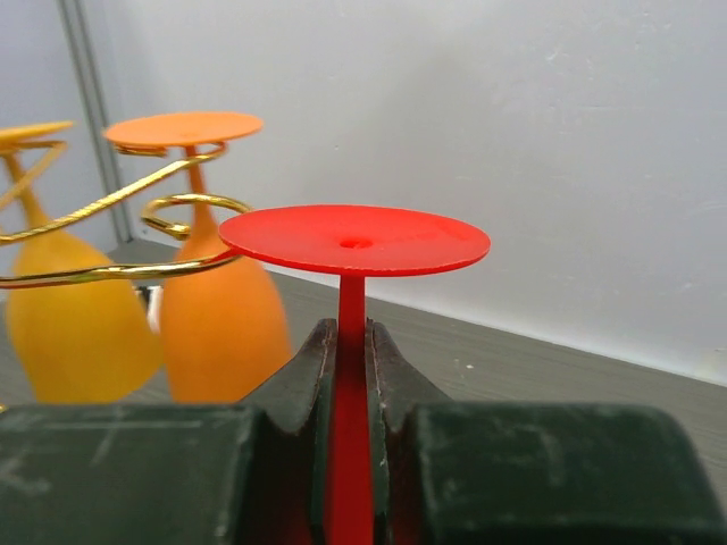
distance camera to point (583, 379): 58.2 centimetres
camera range to point (402, 291): 74.7 centimetres
point (280, 169) z distance from camera: 74.0 centimetres
3D dist point (391, 118) to point (703, 244): 43.4 centimetres
point (391, 118) range from camera: 63.5 centimetres
depth reading for point (227, 377): 25.2 centimetres
3D dist point (402, 291) to point (583, 379): 29.8 centimetres
